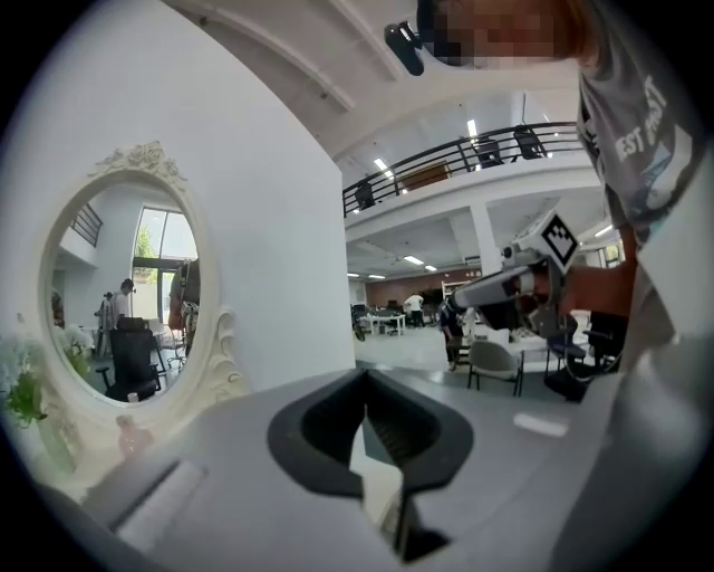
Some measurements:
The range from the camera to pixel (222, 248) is 43.5 cm.
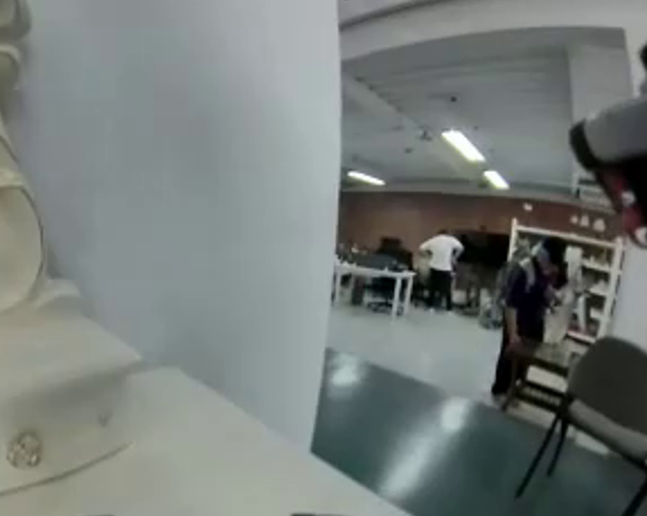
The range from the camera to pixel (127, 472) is 19.1 cm.
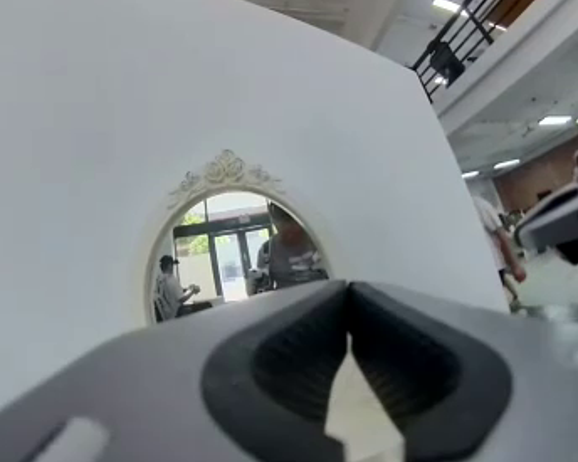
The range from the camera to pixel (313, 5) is 380.8 cm.
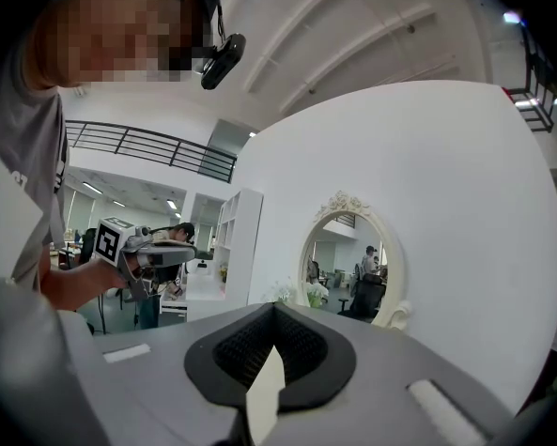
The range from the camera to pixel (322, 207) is 71.3 cm.
